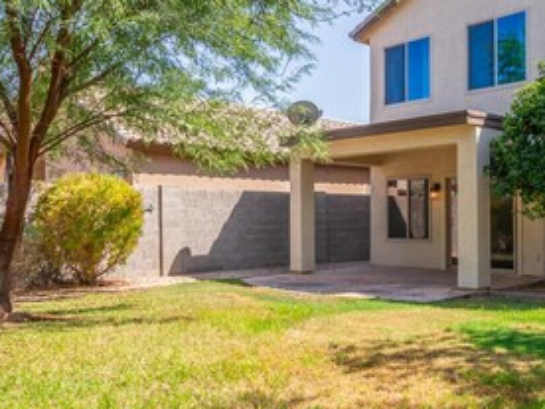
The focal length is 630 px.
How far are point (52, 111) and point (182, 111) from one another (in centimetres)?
173

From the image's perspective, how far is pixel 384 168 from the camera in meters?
18.3

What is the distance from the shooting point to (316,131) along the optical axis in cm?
1247

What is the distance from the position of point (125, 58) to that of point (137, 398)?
472cm

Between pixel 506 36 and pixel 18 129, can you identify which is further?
pixel 506 36

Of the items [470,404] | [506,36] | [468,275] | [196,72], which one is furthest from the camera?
[506,36]

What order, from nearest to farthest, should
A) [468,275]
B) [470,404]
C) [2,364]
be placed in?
1. [470,404]
2. [2,364]
3. [468,275]

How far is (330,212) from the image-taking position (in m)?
19.5

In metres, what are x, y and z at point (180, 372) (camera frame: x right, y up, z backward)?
(-0.85, -1.65, -6.42)

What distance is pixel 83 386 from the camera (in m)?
6.10

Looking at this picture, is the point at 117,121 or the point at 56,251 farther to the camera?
the point at 56,251

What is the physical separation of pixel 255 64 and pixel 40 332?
4680 millimetres

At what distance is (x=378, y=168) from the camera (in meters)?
18.5

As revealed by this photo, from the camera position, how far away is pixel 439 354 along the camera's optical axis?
6.69 m

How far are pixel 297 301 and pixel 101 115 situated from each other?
437 cm

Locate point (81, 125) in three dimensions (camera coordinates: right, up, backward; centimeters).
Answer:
(-274, 117, -1022)

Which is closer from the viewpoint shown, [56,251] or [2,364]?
[2,364]

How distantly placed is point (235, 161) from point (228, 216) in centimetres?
686

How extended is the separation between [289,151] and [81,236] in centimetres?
452

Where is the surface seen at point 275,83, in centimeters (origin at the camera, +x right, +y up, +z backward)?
(11, 187, -1003)

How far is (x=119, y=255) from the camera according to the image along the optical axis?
1445 cm

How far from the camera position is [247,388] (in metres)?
5.80

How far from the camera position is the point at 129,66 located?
29.4 feet
